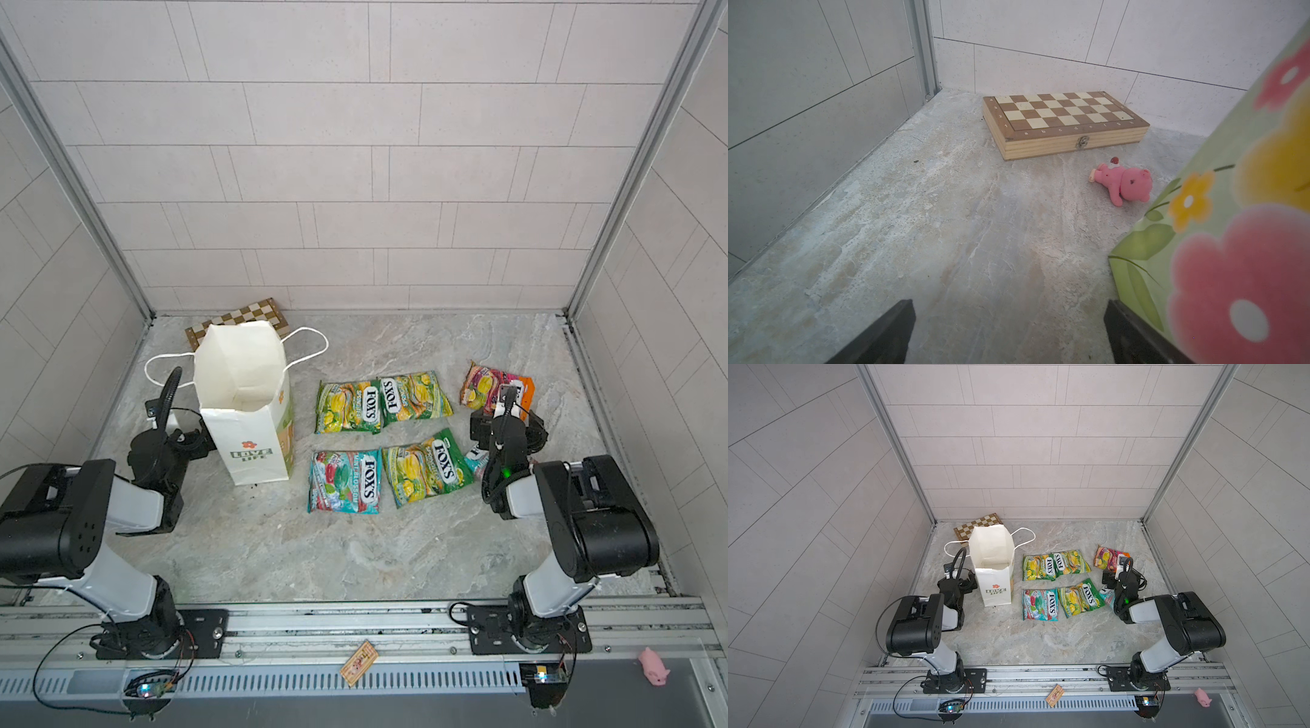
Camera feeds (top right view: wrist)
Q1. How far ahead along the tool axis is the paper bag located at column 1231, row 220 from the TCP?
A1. 0.8 cm

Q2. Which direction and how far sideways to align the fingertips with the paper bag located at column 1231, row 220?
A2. right by 9.2 cm

